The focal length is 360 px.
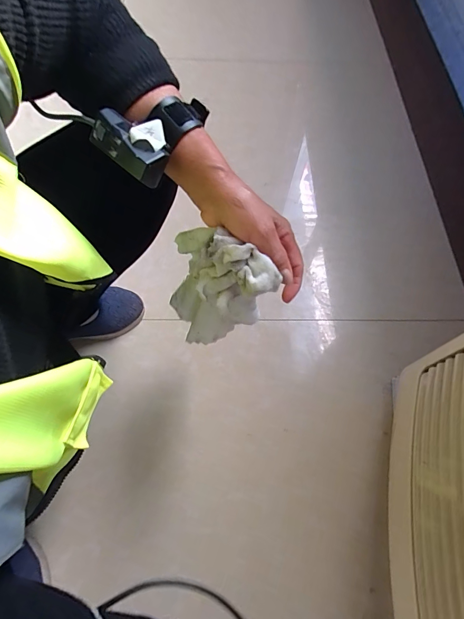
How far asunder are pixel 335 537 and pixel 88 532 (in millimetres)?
364

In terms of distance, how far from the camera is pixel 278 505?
1.817 ft

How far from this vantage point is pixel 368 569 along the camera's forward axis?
1.728ft

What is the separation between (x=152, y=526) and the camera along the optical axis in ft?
1.75

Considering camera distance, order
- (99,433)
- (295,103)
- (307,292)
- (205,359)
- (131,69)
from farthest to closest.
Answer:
(295,103) → (307,292) → (205,359) → (99,433) → (131,69)

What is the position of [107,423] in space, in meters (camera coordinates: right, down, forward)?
(-0.200, 0.183, 0.576)

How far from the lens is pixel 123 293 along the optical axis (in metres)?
0.67

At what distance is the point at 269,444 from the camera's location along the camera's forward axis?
59.1 cm

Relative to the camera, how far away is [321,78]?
1.20m

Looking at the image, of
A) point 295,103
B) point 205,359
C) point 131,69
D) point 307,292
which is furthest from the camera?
point 295,103

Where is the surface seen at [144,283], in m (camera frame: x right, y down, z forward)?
(-0.173, -0.051, 0.709)

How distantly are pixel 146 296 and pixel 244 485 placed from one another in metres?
0.39

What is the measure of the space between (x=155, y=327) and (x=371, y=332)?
0.41m

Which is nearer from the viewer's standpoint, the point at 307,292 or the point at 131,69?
the point at 131,69

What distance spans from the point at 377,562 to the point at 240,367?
14.04 inches

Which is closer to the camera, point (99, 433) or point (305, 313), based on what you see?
point (99, 433)

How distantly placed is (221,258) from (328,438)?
41.2cm

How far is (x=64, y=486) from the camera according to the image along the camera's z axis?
53.2 cm

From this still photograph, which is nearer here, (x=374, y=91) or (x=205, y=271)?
(x=205, y=271)

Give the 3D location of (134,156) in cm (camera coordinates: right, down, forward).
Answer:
(-8.0, -12.5, 29.2)

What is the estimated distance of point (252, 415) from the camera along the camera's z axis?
2.000 ft

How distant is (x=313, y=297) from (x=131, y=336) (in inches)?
14.33

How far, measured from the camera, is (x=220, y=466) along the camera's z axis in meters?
0.57
